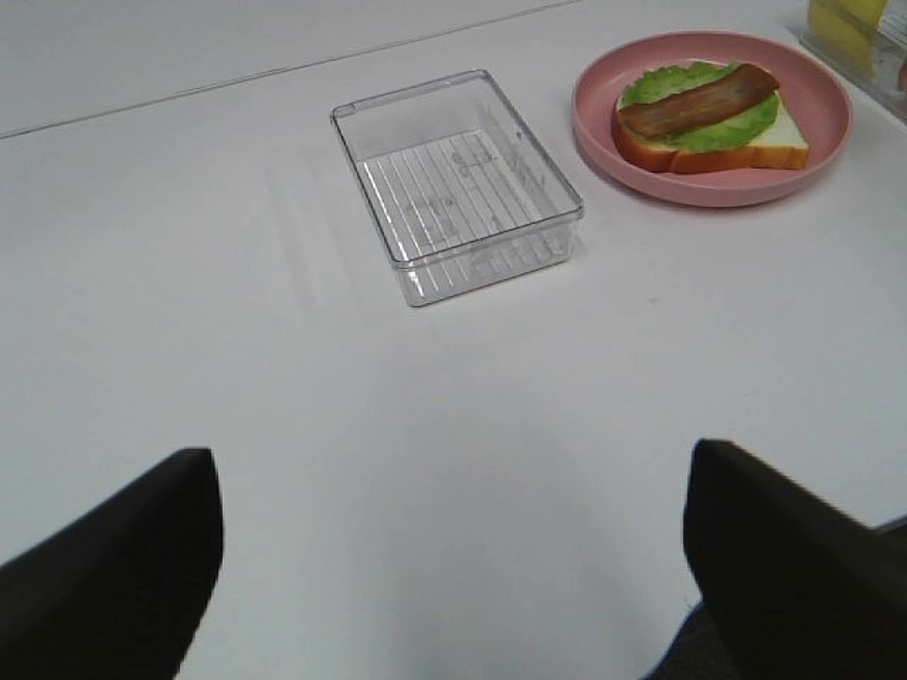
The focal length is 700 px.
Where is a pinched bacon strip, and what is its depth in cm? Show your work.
Position in the image: (697, 106)
Edges: (632, 128), (772, 78)
Size in the image = sqrt((772 - 632)^2 + (128 - 78)^2) = 149 px
Physical size: about 12.3 cm
Depth = focal length * physical size / size in the image = 700 * 12.3 / 149 = 57.8 cm
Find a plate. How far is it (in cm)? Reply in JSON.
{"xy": [817, 102], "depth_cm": 55.7}
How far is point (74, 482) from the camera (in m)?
0.405
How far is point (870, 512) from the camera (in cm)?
36.2
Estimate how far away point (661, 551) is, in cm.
35.6
